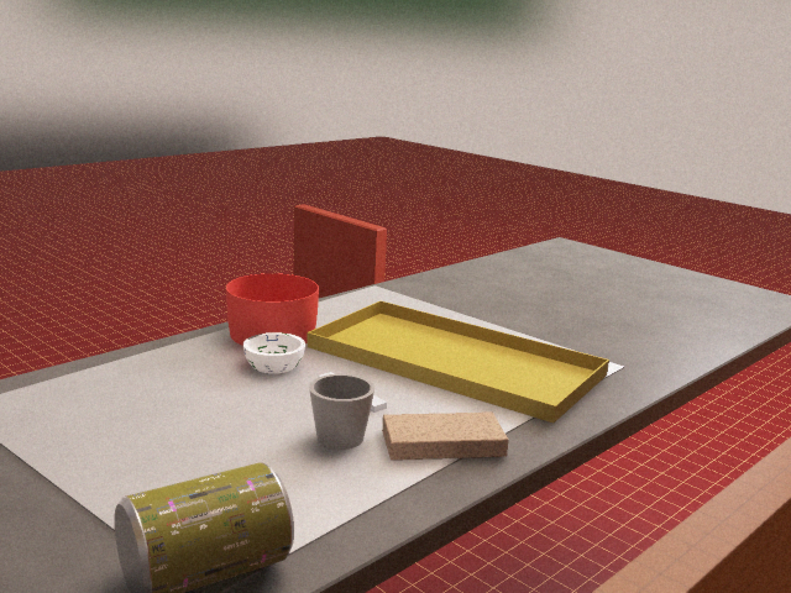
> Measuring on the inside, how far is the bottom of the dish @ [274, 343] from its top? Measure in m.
0.022 m
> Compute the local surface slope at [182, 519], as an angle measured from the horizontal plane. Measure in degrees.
38 deg
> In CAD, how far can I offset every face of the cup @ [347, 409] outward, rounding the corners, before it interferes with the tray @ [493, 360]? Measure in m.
0.135 m
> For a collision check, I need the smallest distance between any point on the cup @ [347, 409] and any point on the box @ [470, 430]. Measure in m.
0.017 m
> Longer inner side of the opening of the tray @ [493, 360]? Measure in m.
0.322 m
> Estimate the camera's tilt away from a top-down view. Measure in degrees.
72 deg
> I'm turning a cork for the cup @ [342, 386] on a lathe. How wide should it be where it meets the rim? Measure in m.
0.054 m
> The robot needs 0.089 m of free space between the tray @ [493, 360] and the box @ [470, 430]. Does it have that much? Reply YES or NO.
NO
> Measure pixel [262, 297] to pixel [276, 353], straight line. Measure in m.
0.185 m
